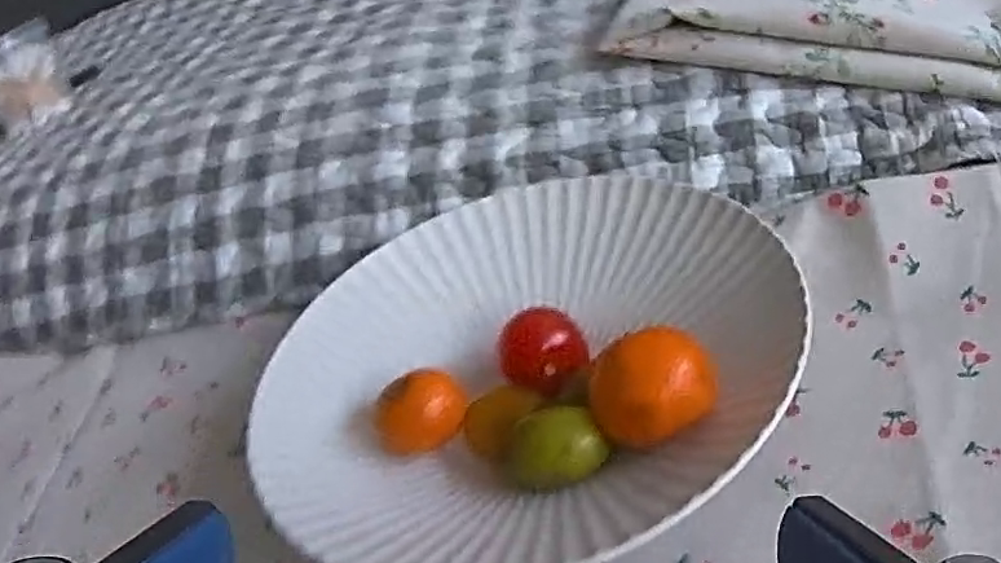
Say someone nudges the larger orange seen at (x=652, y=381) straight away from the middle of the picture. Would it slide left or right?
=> right
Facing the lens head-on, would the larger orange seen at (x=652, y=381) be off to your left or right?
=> left
